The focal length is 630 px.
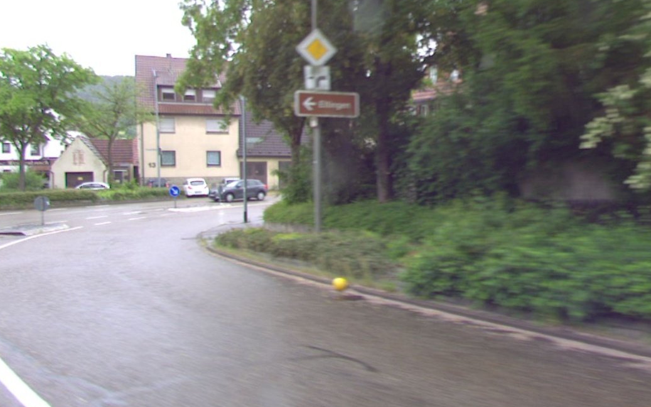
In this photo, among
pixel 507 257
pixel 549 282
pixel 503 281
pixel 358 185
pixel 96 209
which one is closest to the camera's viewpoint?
pixel 549 282

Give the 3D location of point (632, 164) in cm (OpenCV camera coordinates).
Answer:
(480, -59, 921)

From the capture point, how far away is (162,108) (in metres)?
56.9

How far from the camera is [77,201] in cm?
4173

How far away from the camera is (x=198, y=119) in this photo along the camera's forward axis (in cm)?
5737

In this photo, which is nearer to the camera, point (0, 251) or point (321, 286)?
point (321, 286)

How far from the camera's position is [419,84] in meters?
15.4

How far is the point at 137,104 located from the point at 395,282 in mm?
40653

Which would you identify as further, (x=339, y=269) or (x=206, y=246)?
(x=206, y=246)

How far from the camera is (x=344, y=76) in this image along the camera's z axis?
1500 centimetres

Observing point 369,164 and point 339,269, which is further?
point 369,164

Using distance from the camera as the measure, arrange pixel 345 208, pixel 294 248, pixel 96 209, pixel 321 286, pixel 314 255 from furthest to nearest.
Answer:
1. pixel 96 209
2. pixel 345 208
3. pixel 294 248
4. pixel 314 255
5. pixel 321 286

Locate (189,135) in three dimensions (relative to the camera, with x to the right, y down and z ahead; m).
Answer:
(-11.57, -5.76, 57.25)

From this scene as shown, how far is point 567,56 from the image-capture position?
876 centimetres

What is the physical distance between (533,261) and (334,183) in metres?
12.2

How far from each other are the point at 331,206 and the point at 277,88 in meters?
4.23

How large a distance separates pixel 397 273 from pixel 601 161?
406 cm

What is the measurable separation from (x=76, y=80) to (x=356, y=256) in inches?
1394

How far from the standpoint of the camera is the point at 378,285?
29.5ft

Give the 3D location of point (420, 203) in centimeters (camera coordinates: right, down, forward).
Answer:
(240, 0, 1541)

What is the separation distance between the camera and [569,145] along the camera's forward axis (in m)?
9.89

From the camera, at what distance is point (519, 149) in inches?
422

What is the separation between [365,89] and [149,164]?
4256 centimetres
